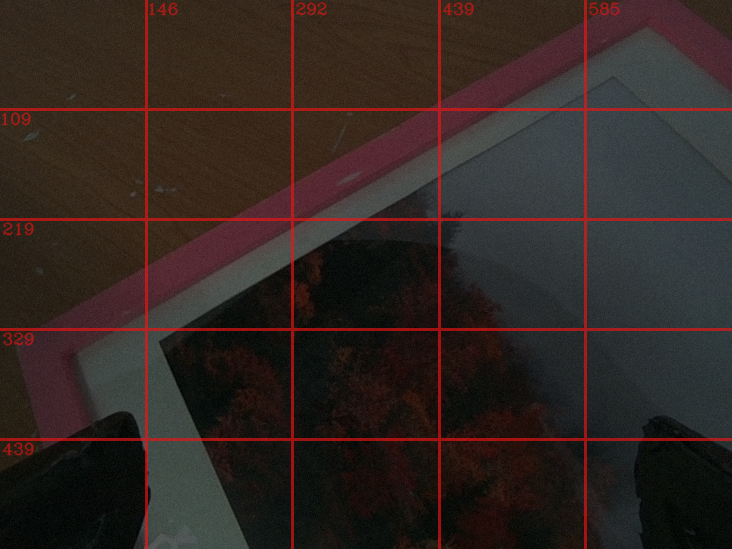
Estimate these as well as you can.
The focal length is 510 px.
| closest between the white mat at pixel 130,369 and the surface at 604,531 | surface at 604,531 |
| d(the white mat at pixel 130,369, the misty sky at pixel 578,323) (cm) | 23.0 |
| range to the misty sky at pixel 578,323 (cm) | 24.8 |
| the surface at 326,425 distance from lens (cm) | 24.6 |
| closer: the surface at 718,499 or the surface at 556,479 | surface at 718,499 |
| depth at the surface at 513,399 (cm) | 23.9 |
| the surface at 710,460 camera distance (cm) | 7.3 |
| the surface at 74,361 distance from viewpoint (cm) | 27.2 |
